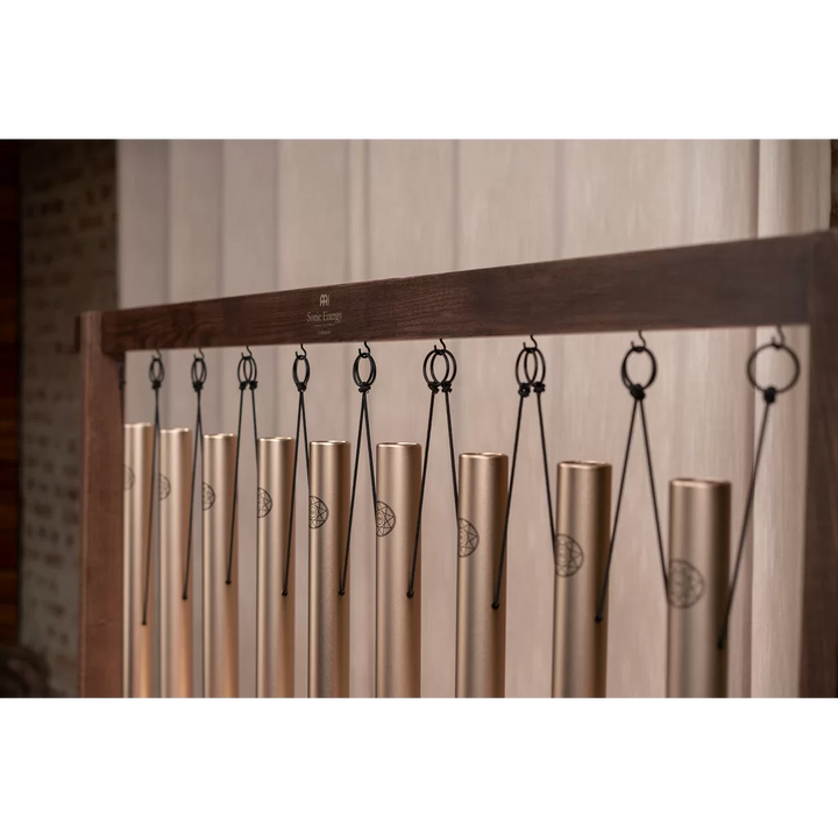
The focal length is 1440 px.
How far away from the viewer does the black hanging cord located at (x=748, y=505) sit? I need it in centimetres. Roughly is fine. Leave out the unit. 90
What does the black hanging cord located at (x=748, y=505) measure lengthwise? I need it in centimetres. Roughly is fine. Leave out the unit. 20
